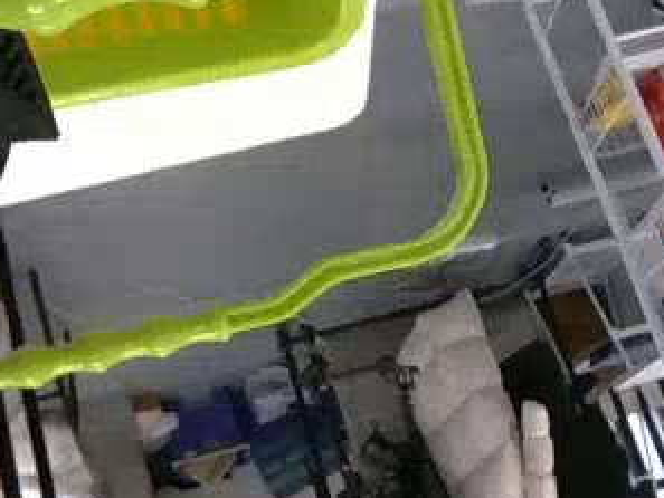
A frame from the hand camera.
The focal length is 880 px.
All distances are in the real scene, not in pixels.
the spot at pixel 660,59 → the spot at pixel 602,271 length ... 2.45 m
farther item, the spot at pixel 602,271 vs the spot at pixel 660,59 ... the spot at pixel 602,271
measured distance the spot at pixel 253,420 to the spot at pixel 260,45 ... 3.92 m
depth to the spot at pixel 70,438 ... 2.57 m
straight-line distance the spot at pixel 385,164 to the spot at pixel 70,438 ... 1.24 m
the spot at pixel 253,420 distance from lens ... 4.19 m
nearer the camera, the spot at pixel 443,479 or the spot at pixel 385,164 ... the spot at pixel 385,164
